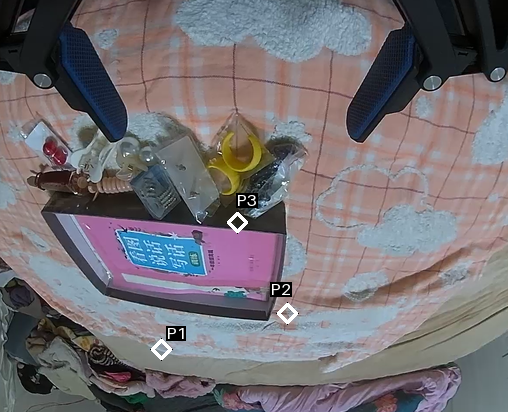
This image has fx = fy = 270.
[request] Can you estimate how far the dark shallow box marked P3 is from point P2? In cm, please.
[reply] 28.1 centimetres.
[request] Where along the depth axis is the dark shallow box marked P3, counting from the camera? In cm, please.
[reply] 25.7 centimetres.
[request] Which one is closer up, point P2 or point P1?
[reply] Point P2.
